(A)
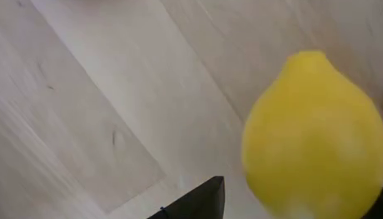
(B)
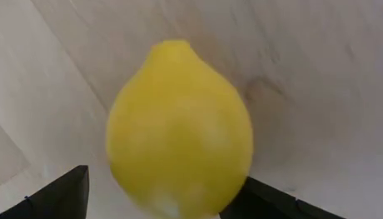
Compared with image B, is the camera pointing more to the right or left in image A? left
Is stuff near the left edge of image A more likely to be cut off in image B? yes
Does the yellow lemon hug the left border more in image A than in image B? no
